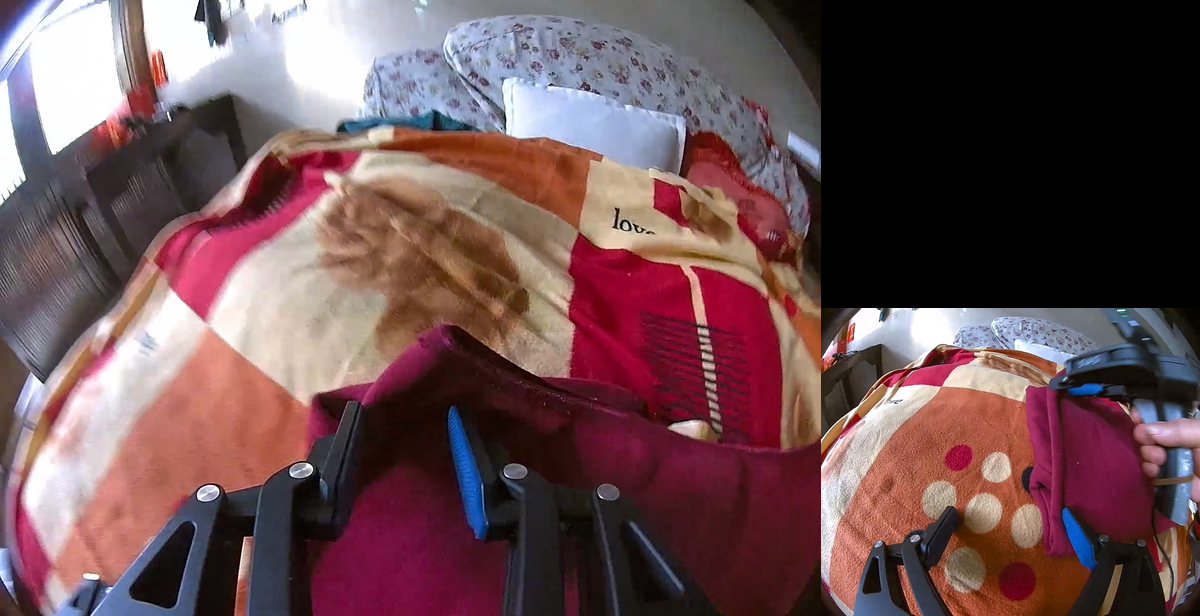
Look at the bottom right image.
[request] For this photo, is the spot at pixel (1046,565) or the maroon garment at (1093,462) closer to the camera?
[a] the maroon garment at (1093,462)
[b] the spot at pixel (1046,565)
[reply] [b]
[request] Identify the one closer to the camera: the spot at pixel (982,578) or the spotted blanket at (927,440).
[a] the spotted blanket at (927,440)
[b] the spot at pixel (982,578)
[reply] [b]
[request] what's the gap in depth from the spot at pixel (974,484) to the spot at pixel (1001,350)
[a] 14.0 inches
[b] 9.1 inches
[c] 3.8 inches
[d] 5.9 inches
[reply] [b]
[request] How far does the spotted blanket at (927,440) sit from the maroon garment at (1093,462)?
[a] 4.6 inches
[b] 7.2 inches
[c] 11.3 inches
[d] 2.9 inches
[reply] [b]
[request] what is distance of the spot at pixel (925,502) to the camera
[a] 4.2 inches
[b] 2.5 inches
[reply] [a]
